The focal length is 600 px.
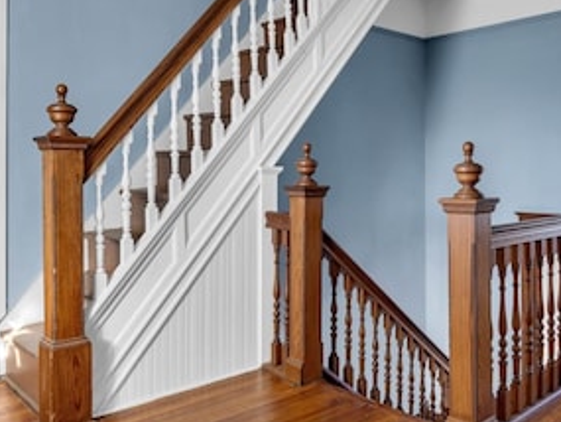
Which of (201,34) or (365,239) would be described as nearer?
(201,34)

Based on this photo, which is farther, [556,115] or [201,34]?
[556,115]

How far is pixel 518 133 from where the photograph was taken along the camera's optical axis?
4.56 metres

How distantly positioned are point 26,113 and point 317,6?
1619mm

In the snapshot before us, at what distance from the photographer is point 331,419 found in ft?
7.96

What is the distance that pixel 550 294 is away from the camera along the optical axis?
99.8 inches

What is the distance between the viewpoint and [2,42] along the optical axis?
304 cm

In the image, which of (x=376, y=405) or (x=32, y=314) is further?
(x=32, y=314)

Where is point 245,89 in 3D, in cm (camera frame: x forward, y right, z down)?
(351, -19, -71)

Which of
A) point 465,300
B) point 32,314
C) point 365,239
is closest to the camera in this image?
point 465,300

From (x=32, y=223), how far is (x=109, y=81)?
0.86 metres

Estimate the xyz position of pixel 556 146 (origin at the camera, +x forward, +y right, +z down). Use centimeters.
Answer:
(431, 211, -49)

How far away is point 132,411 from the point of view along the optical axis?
8.55 feet

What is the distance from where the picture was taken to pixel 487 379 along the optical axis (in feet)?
6.99

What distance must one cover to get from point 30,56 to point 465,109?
3361 millimetres

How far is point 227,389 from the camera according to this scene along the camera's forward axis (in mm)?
2814

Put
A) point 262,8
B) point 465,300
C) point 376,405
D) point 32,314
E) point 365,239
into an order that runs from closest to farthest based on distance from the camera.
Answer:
1. point 465,300
2. point 376,405
3. point 32,314
4. point 262,8
5. point 365,239

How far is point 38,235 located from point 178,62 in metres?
1.21

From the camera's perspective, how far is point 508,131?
15.2ft

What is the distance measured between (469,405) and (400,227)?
3121 millimetres

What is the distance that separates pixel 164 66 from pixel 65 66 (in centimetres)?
90

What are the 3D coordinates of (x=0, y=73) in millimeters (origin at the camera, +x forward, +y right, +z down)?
(3038, -1329, -668)

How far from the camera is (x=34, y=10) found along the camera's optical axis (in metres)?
3.13
